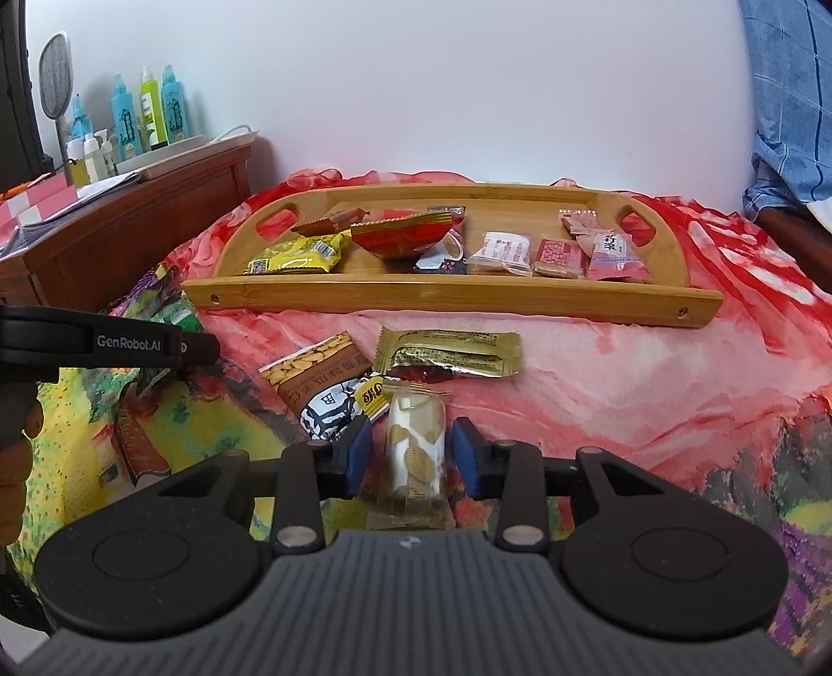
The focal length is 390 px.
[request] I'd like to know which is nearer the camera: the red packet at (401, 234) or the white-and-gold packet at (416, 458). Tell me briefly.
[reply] The white-and-gold packet, by the look of it.
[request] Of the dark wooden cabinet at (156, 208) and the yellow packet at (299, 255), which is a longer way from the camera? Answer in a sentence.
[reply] That would be the dark wooden cabinet.
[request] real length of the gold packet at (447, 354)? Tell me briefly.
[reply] Somewhere around 7.7 centimetres.
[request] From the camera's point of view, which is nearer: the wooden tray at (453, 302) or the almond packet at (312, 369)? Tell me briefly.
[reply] Looks like the almond packet.
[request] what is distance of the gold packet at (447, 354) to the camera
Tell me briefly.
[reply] About 20.1 centimetres.
